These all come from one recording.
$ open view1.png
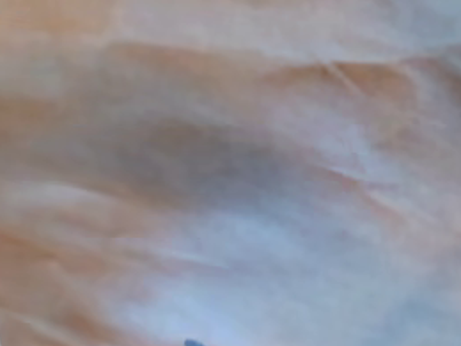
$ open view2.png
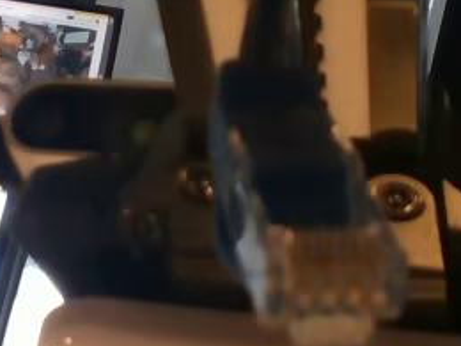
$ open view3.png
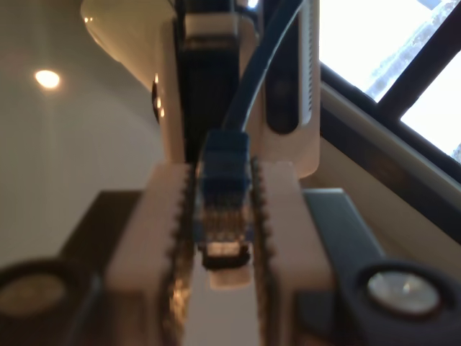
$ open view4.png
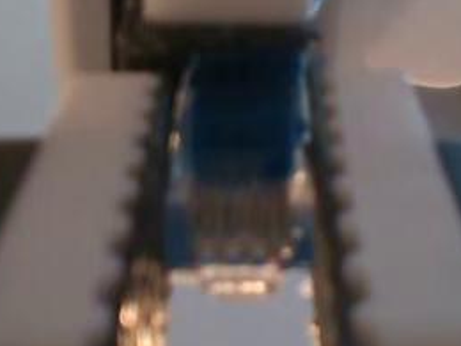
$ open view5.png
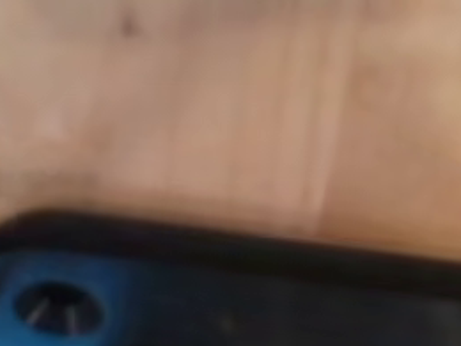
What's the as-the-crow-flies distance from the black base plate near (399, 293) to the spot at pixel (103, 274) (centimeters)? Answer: 3.7cm.
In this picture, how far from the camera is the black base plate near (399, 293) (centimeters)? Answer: 13.2cm.
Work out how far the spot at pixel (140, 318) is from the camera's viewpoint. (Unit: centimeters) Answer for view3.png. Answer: 7.3cm.
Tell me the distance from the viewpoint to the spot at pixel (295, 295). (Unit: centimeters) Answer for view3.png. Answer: 7.6cm.
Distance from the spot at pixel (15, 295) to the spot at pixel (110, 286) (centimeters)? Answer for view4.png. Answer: 0.7cm.
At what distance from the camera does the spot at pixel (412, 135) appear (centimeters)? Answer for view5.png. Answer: 12.1cm.
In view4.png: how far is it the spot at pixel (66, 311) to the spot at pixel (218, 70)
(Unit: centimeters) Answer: 5.0cm.
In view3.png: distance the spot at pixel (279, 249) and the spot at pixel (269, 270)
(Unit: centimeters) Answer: 0.6cm.
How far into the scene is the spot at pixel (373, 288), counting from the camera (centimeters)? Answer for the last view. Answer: 13.3cm.
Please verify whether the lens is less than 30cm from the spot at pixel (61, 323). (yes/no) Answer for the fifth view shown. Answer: Yes.
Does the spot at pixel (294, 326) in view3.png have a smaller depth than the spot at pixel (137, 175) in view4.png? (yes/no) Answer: Yes.
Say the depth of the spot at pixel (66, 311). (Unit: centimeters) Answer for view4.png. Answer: 8.0cm.
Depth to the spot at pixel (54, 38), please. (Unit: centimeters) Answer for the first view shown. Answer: 31.0cm.
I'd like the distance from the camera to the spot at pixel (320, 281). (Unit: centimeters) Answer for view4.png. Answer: 9.3cm.
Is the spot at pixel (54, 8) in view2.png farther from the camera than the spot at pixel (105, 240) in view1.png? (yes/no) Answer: Yes.
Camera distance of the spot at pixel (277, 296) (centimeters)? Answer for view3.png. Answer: 7.6cm.
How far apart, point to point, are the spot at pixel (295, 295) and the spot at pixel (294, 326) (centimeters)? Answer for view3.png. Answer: 0.6cm.
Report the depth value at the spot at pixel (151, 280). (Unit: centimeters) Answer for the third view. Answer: 7.9cm.
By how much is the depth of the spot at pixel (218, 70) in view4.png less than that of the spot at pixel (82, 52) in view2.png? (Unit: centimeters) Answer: 185.4cm.
